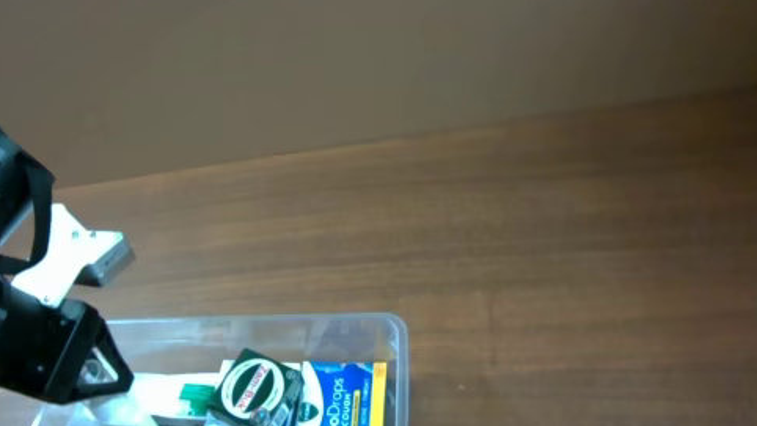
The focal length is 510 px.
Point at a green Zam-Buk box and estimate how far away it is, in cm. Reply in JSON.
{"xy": [255, 396], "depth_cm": 43.4}
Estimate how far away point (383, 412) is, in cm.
44.0
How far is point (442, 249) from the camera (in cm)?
58.7
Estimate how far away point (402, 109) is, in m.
0.700
